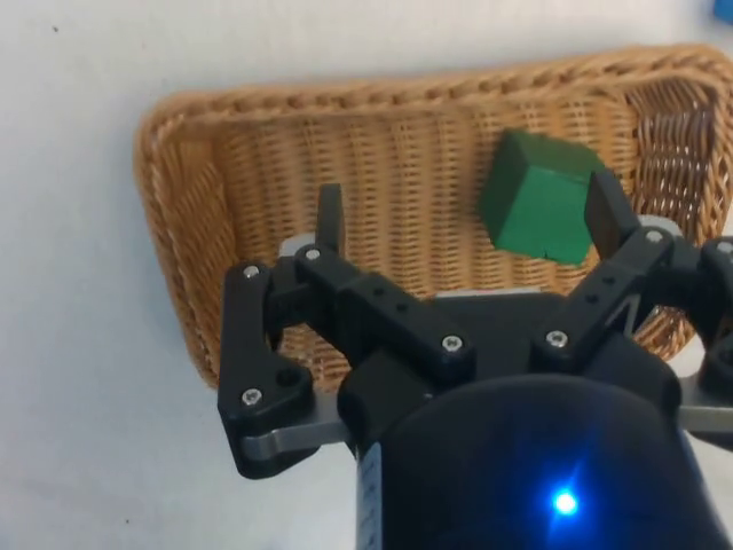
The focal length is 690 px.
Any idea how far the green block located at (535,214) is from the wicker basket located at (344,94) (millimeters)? Roughly 113 millimeters in a straight line.
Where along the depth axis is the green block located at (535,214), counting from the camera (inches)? 13.9 inches.
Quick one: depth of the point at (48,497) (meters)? The depth is 0.563 meters.
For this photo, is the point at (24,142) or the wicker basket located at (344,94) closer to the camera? Should be the wicker basket located at (344,94).
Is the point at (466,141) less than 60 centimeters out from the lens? yes
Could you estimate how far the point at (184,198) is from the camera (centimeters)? It's roughly 35.7 centimeters from the lens.
